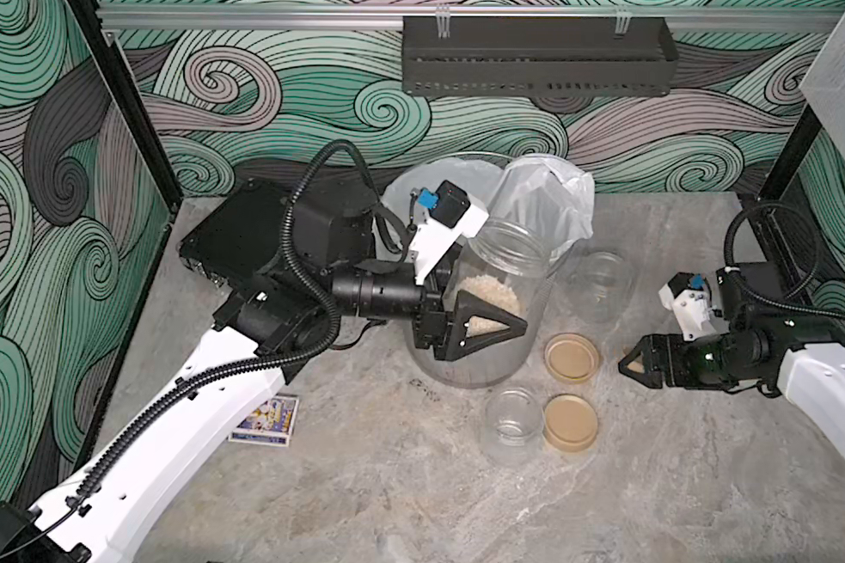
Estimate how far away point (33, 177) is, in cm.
86.5
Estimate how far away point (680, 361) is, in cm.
76.4
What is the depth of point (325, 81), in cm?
108.9
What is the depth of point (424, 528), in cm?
84.2
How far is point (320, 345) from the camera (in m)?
0.53
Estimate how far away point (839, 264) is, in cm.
107.3
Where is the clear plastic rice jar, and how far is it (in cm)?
(602, 285), 99.5 cm
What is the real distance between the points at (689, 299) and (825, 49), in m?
0.48
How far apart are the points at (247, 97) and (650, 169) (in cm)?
77.4
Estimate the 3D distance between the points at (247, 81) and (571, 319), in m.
0.69
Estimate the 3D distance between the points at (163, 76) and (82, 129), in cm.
17.0
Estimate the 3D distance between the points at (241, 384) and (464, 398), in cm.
54.2
